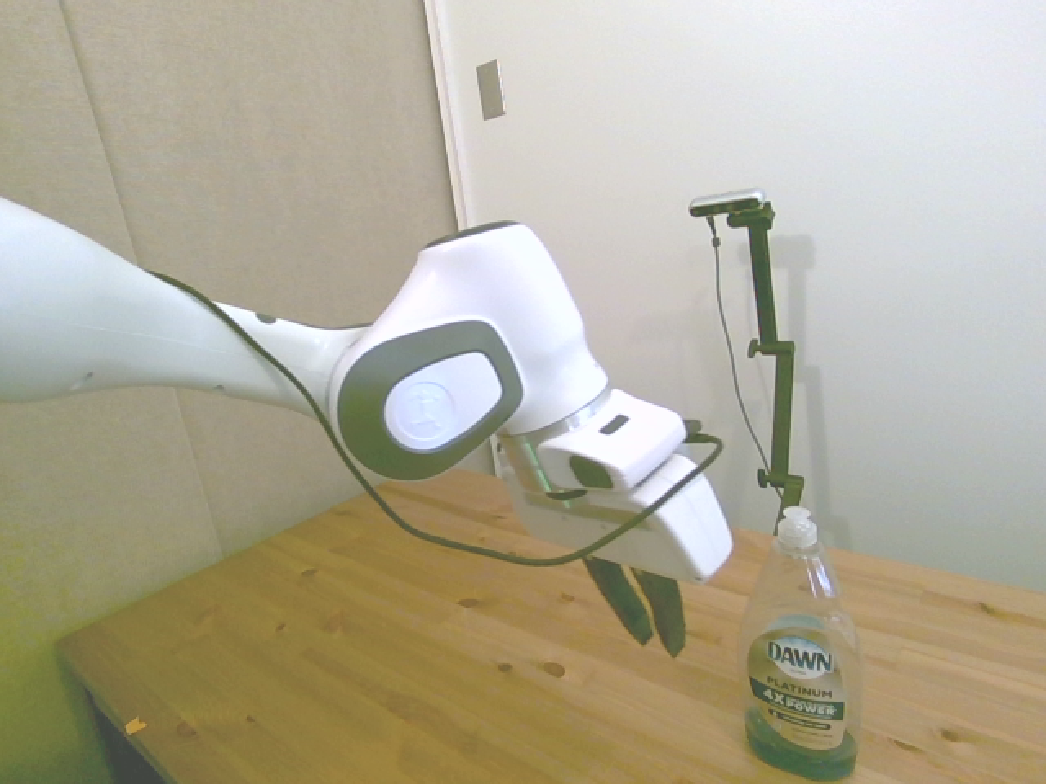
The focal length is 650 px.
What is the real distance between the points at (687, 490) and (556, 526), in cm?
14.1
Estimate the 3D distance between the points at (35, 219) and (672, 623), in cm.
45.4
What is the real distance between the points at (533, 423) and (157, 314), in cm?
23.9
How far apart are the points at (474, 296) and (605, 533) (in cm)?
19.0
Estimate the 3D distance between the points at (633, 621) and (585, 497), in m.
0.14
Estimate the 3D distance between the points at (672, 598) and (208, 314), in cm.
37.4
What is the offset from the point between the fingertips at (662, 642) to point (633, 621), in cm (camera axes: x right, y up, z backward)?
-2.2, 1.4, -0.8
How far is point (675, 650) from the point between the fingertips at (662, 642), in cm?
3.2
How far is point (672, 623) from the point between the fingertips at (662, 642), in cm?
4.9
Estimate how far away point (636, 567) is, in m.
0.46
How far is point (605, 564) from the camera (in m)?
0.50
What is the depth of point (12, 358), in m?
0.30
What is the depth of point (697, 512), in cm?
39.0
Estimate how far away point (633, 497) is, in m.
0.39
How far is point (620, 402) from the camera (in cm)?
43.0
